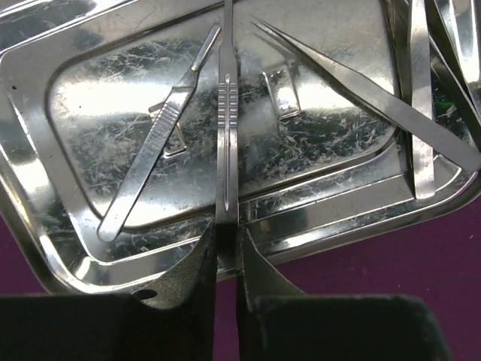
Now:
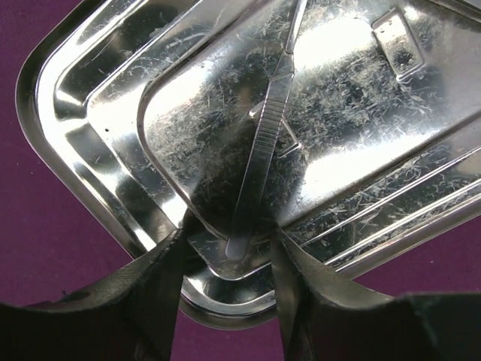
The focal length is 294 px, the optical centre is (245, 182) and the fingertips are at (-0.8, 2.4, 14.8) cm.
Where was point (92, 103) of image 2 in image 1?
[5, 58]
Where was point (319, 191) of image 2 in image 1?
[197, 197]
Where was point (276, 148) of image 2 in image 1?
[165, 148]
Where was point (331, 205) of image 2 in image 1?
[205, 214]
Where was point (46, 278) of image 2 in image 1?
out of view
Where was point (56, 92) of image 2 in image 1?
out of view
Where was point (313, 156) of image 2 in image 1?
[196, 164]
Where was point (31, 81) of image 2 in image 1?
out of view
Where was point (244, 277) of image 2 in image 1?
[113, 263]
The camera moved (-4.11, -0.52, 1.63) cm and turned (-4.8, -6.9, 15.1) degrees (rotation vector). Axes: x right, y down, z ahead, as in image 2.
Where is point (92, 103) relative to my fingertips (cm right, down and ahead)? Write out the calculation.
Same point in image 1: (5, 58)
Lens distortion: small
Corrected for the turn = (5, 58) rotated by (4.8, 6.9, -15.1) degrees = (28, 100)
Parallax in x = 28 - 92 = -64 px
Pixels from centre = 28 - 245 = -217 px
Depth = (focal length * move right - pixels from centre * move ahead) / parallax = (294 * (-4.11) - (-217) * 1.63) / (-64) = (-1208.34 - (-353.71)) / (-64) = -854.63 / (-64) = 13.4 cm
Right of the camera = (x - centre x) * depth / focal length = (92 - 245) * 13.4 / 294 = -7.0 cm
Down from the camera = (y - centre y) * depth / focal length = (103 - 182) * 13.4 / 294 = -3.6 cm
Offset = (right, down, depth) - fingertips = (-7.0, -3.6, 13.4) - (-0.8, 2.4, 14.8) = (-6.2, -6.0, -1.4) cm
Between the fingers? no
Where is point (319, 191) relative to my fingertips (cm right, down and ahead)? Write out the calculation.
Same point in image 1: (197, 197)
Lens distortion: small
Corrected for the turn = (197, 197) rotated by (4.8, 6.9, -15.1) degrees = (235, 180)
Parallax in x = 235 - 319 = -84 px
Pixels from centre = 235 - 245 = -10 px
Depth = (focal length * move right - pixels from centre * move ahead) / parallax = (294 * (-4.11) - (-10) * 1.63) / (-84) = (-1208.34 - (-16.3)) / (-84) = -1192.04 / (-84) = 14.2 cm
Right of the camera = (x - centre x) * depth / focal length = (319 - 245) * 14.2 / 294 = 3.6 cm
Down from the camera = (y - centre y) * depth / focal length = (191 - 182) * 14.2 / 294 = 0.4 cm
Offset = (right, down, depth) - fingertips = (3.6, 0.4, 14.2) - (-0.8, 2.4, 14.8) = (4.4, -2.0, -0.6) cm
Between the fingers? no
